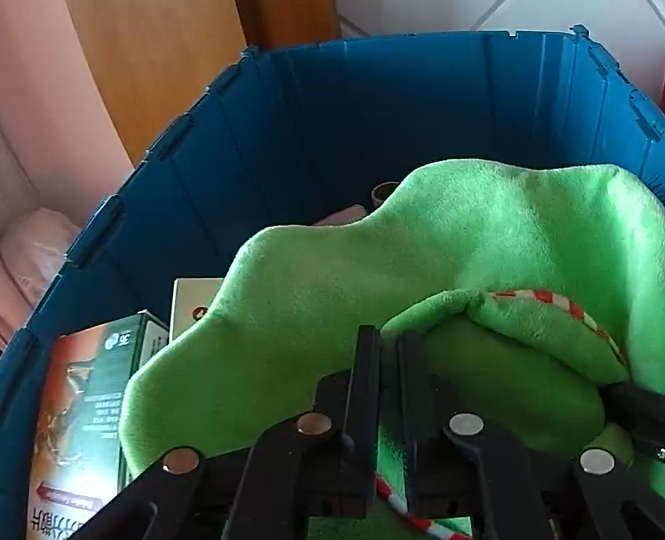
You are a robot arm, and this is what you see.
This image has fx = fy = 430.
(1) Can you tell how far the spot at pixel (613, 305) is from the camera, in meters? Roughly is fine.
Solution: Somewhere near 0.12 meters.
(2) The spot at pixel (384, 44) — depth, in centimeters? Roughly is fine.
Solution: The depth is 42 centimeters.
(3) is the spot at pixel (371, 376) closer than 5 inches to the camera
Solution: yes
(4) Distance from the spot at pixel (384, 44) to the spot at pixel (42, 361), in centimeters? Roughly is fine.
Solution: Best guess: 43 centimeters.
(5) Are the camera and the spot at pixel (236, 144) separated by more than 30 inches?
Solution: no
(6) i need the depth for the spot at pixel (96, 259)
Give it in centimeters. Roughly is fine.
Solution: The depth is 24 centimeters.
